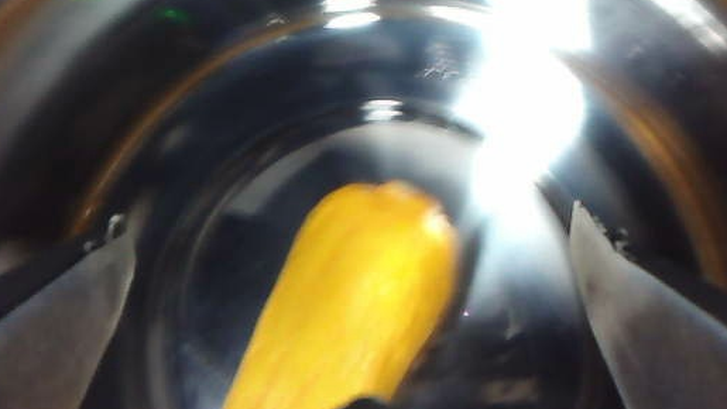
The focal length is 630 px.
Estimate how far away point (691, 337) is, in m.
0.10
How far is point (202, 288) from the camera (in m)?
0.20
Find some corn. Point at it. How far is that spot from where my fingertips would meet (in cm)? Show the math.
Where the fingertips would meet: pixel (356, 235), depth ≈ 13.4 cm
Corn: pixel (346, 319), depth ≈ 15.2 cm
Forward = object depth - fingertip depth = 15.2 - 13.4 = 1.8 cm
Right of the fingertips ≈ -0.2 cm
Down from the fingertips ≈ 2.4 cm
Total distance = √(forward² + right² + down²) = √(1.8² + (-0.2)² + 2.4²) = 3.0 cm
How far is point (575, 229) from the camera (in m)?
0.14
